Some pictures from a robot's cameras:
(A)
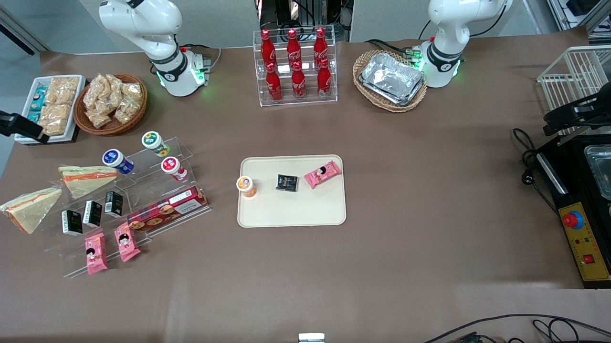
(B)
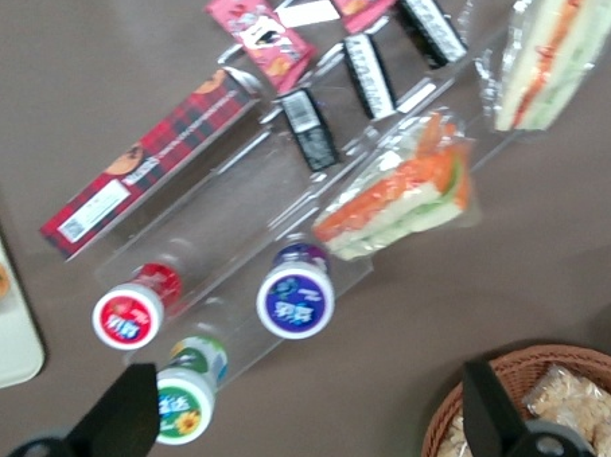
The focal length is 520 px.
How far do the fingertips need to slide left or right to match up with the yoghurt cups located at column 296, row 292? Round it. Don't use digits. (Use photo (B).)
Left by three centimetres
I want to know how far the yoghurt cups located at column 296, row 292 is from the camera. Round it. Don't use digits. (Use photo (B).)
Thirty-eight centimetres
